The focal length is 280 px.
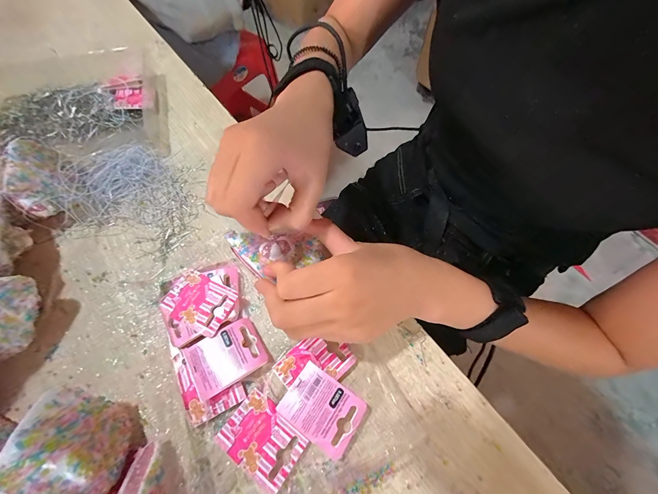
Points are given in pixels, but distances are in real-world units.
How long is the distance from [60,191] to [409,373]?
379 millimetres

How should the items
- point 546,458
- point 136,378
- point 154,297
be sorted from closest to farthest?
point 136,378, point 154,297, point 546,458

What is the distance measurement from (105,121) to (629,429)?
4.847 feet

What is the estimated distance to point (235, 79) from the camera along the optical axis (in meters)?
0.833

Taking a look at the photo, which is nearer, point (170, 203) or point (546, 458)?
point (170, 203)

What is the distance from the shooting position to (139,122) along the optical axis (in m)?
0.366

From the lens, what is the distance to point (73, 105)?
0.361 meters

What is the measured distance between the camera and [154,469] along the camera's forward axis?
0.193 metres

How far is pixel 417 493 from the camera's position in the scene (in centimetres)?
20.6

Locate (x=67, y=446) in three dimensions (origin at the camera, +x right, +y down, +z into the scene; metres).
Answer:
(-0.158, 0.120, 0.170)

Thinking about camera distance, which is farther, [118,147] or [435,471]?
[118,147]

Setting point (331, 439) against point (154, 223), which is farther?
point (154, 223)

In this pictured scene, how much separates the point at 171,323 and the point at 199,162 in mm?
199

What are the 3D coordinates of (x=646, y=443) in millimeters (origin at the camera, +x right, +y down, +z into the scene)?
(945, 584, 841)

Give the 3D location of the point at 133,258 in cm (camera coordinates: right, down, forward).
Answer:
(-20.0, 1.1, 28.8)

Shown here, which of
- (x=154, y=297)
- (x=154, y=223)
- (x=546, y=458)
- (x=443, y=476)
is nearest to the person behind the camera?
(x=443, y=476)

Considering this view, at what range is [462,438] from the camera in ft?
0.731

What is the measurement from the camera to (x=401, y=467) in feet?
0.701

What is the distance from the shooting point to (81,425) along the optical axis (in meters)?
0.184

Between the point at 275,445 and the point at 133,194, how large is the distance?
293 millimetres

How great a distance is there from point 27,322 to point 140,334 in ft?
0.273

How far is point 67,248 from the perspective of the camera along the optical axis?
0.291 metres

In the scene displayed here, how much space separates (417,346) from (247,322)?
15.3 centimetres
